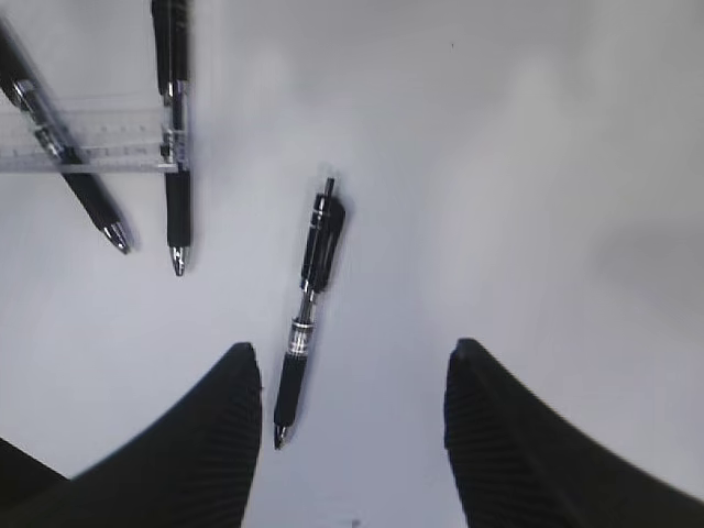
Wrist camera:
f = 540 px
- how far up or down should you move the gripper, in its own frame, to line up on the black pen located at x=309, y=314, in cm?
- 7.2 centimeters down
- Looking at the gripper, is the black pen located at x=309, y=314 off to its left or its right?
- Left
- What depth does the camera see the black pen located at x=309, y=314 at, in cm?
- 27.3 centimeters
